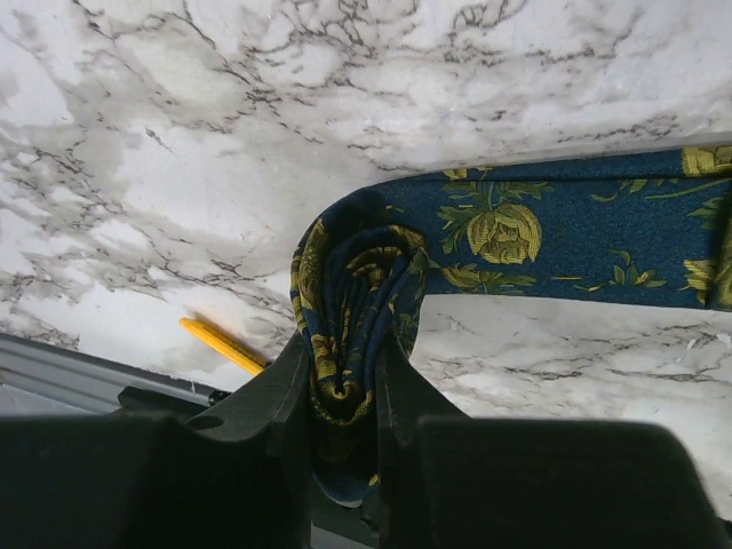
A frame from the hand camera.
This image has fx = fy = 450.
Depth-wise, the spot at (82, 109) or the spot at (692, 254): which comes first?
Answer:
the spot at (692, 254)
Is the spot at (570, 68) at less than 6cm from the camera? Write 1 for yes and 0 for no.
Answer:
0
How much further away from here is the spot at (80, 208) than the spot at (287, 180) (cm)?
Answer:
6.1cm
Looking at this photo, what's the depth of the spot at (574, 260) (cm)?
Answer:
14.3cm
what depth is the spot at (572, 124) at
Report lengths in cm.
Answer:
13.4cm
